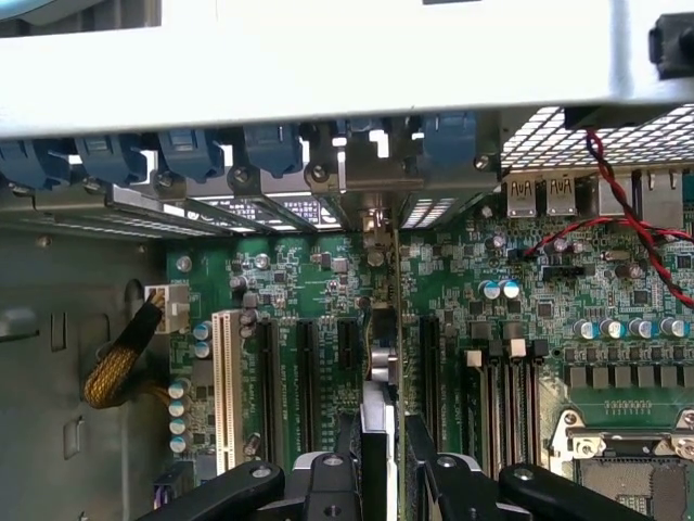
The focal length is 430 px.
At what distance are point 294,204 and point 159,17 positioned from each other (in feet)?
0.628

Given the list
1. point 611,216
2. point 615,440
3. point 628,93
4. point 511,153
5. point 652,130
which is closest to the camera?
point 628,93

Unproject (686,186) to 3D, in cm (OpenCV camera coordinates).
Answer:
(15.9, -3.7, 19.7)

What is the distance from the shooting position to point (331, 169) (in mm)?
109

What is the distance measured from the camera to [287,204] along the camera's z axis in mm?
132

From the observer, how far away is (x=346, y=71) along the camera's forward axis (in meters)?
0.066

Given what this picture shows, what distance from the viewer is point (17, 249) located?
141 millimetres

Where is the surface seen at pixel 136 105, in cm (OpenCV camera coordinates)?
(-3.4, -2.6, 6.9)

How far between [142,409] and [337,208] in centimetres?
15.0

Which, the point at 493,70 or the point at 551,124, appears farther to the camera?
the point at 551,124

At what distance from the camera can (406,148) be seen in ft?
0.351

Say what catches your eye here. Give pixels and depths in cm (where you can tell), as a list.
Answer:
- gpu [378, 411]
- motherboard [294, 270]: 22.0 cm

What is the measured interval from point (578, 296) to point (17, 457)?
0.784ft

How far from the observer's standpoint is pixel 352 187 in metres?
0.109

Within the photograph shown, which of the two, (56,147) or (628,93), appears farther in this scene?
(56,147)

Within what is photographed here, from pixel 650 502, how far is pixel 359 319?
0.165m

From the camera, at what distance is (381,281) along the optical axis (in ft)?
0.712

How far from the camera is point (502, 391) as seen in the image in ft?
0.680
